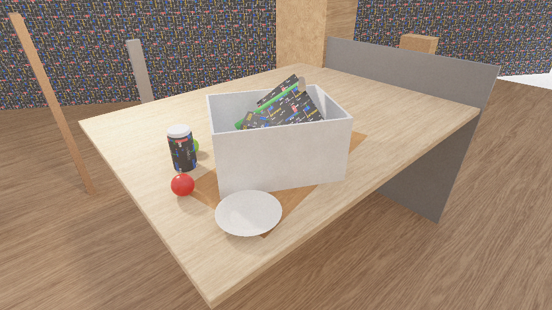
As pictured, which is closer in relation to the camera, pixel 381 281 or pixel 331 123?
pixel 331 123

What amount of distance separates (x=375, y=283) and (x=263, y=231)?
1012mm

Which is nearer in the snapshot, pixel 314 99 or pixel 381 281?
pixel 314 99

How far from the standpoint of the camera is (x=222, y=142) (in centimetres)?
79.0

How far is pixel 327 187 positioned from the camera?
0.936 metres

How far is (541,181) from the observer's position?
220.3 centimetres

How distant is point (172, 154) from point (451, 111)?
4.145 ft

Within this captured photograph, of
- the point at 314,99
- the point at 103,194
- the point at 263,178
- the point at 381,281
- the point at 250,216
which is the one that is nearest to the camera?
the point at 250,216

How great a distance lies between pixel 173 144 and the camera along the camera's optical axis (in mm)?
946

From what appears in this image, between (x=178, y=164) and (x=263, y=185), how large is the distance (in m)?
0.305

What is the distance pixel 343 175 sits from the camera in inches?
37.65

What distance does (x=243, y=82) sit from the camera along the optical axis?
1.811 metres

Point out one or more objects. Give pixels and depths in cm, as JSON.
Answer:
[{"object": "jar", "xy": [181, 148], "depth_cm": 95.4}, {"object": "plate", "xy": [248, 213], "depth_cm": 83.2}]

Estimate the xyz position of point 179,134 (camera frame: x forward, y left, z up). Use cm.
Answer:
(93.2, 30.4, 6.3)

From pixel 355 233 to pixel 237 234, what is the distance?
120.9 cm

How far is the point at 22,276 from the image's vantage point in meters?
1.522

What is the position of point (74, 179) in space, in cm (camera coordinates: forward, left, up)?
(224.6, 153.8, -18.4)

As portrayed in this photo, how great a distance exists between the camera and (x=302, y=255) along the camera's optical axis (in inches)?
64.46
